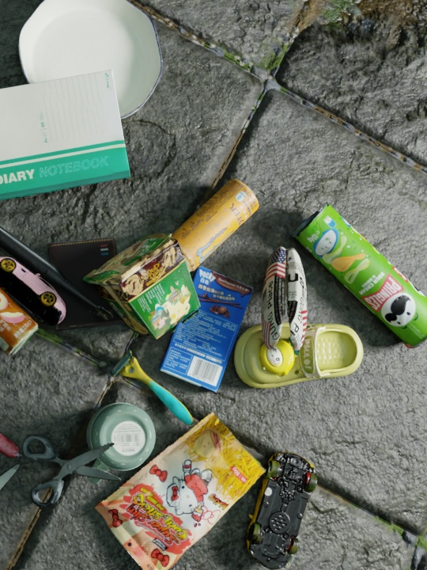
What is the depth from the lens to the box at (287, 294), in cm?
98.6
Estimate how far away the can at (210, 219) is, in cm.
102.2
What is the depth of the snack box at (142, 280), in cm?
97.0
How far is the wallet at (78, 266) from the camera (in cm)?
100.6
